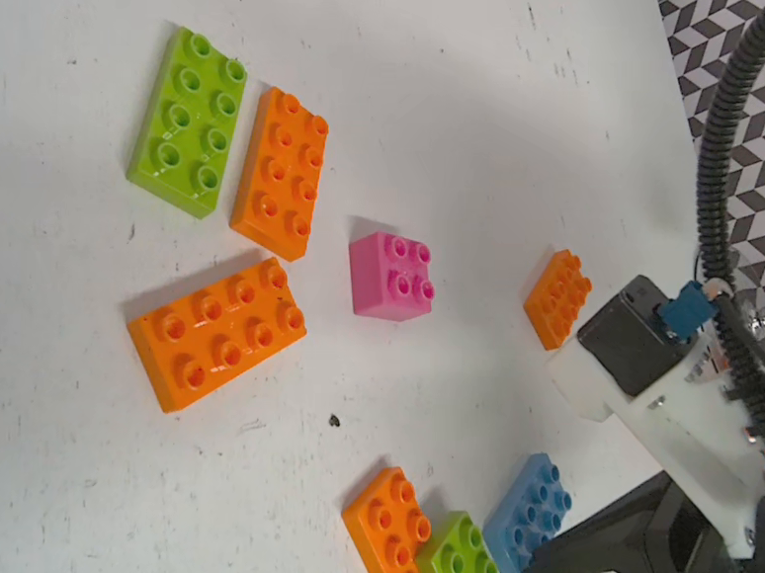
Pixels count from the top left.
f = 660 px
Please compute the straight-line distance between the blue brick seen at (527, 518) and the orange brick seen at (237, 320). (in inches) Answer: 7.4 in
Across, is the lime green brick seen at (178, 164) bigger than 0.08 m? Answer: no
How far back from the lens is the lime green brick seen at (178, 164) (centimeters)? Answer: 23.5 cm
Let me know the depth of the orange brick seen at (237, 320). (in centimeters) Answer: 24.1 cm
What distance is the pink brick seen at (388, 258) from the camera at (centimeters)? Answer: 29.2 cm
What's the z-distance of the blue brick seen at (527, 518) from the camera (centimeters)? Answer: 33.2 cm
